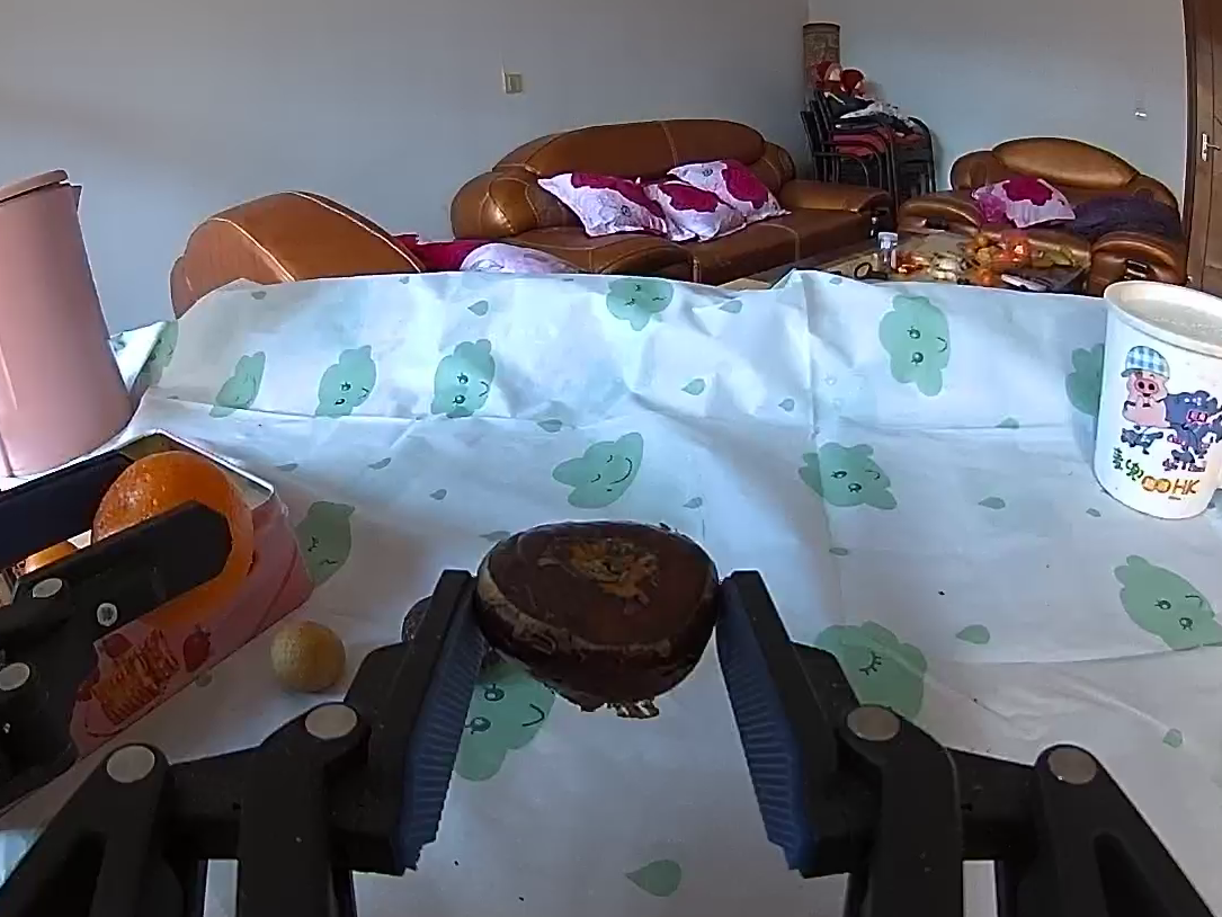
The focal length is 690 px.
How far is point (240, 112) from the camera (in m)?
2.115
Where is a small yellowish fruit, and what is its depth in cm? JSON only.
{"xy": [305, 655], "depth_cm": 21.3}
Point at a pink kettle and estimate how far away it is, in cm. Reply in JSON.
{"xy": [7, 322], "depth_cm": 36.7}
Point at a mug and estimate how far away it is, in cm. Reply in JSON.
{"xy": [1171, 411], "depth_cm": 23.4}
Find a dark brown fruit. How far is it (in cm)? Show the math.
Location: (596, 610)
Edges: (475, 598), (712, 630)
Size in the image = √((712 - 475)² + (630 - 598)²) = 239 px
True size ≈ 3.9 cm
Depth = focal length · true size / size in the image = 690 · 3.9 / 239 = 11.3 cm
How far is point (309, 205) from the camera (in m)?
1.450
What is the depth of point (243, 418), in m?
0.452
